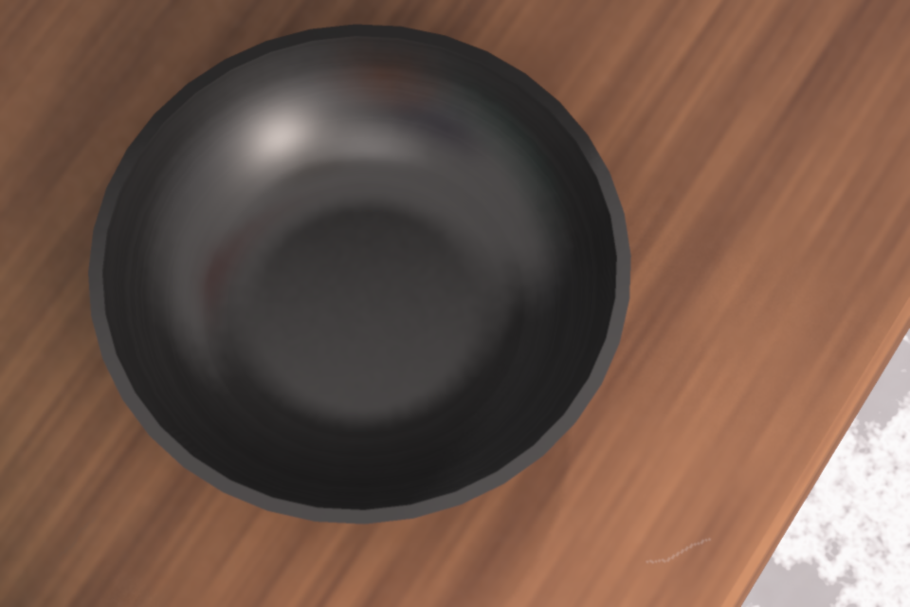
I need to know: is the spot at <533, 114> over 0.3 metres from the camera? yes
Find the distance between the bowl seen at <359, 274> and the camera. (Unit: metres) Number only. 0.577
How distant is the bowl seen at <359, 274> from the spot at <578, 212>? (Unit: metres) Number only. 0.052
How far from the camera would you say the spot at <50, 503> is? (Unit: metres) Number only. 0.562
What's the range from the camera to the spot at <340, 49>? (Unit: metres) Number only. 0.574
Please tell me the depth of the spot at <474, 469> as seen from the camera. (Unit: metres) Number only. 0.543
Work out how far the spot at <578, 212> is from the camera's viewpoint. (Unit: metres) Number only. 0.565
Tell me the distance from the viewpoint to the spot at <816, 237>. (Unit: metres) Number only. 0.585
